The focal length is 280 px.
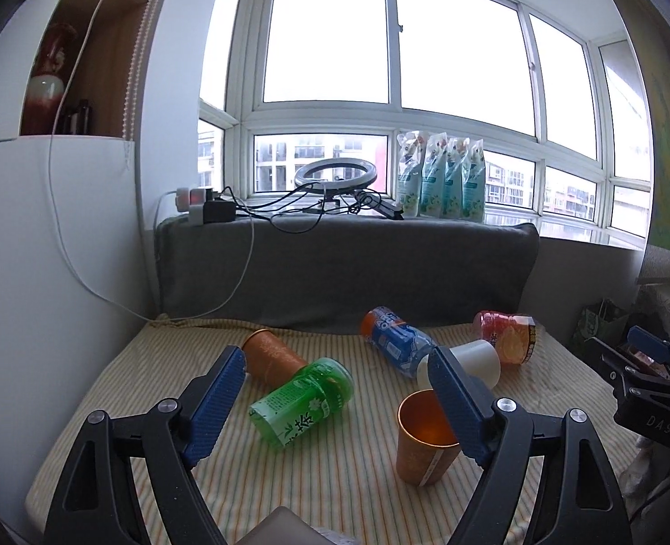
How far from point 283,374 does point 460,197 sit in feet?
2.06

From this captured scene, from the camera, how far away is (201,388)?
0.268 ft

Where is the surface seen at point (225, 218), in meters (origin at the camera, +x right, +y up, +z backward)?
(-0.216, 0.107, -0.508)

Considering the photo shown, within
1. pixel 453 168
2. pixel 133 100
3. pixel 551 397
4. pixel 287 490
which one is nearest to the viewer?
pixel 287 490

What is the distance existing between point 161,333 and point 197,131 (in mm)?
602

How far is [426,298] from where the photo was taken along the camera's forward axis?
1.783 ft

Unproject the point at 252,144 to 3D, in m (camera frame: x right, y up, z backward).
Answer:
(-0.383, 0.595, -1.155)

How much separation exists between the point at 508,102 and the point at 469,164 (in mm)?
992

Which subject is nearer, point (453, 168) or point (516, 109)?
point (453, 168)

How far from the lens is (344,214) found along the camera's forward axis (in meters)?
0.54

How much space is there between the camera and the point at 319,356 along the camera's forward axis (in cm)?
43.3

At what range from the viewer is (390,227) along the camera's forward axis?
0.51 metres

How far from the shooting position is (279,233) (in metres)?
0.50

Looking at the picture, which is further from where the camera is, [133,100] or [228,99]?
[228,99]

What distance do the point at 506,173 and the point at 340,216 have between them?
124.4 centimetres

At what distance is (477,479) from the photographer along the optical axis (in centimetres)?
19.7

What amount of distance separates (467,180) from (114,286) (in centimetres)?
87.5

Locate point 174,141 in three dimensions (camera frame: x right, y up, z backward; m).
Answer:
(-0.421, 0.345, -0.579)

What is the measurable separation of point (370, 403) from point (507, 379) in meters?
0.22

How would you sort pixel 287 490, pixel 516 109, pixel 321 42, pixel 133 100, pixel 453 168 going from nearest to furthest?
pixel 287 490 < pixel 133 100 < pixel 453 168 < pixel 321 42 < pixel 516 109

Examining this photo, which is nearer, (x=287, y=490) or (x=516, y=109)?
(x=287, y=490)

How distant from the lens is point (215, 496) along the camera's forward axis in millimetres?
183

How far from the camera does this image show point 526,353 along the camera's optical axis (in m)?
0.34
